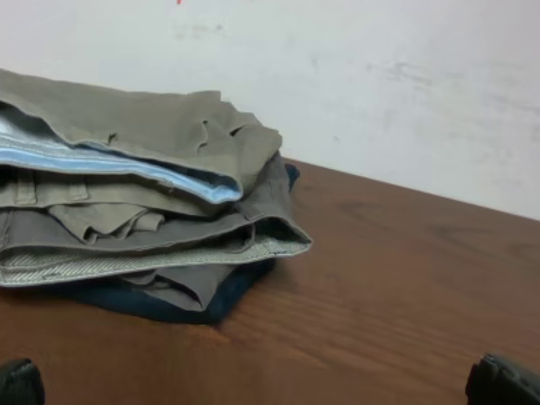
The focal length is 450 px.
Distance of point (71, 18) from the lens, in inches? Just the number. 23
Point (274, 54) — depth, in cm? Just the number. 57
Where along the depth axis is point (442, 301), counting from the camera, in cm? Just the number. 42
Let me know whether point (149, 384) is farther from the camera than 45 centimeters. no
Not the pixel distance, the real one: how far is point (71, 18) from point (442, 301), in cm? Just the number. 55
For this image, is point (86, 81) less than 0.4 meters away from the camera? no
